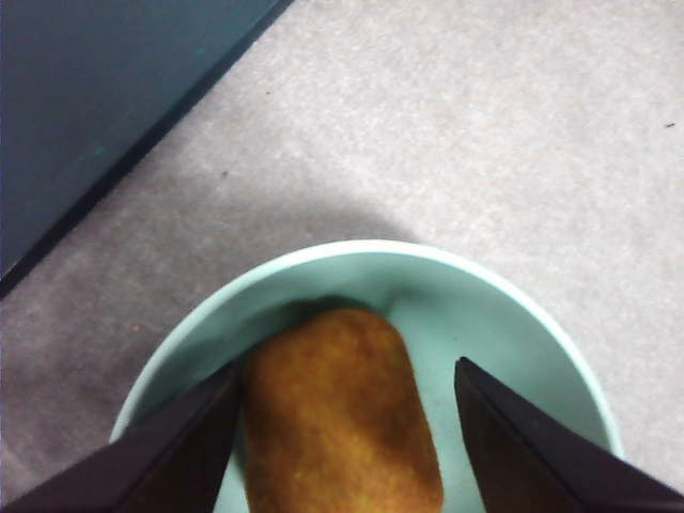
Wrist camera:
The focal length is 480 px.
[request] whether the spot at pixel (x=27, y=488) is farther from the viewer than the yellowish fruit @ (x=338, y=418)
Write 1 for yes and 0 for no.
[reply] 1
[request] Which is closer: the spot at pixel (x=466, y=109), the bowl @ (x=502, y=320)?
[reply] bowl @ (x=502, y=320)
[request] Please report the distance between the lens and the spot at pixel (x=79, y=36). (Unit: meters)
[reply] 0.172
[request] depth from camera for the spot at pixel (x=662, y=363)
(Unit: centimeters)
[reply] 18.4
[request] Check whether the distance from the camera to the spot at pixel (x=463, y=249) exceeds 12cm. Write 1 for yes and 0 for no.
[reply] 1
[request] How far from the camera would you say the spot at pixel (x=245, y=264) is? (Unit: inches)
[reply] 6.7
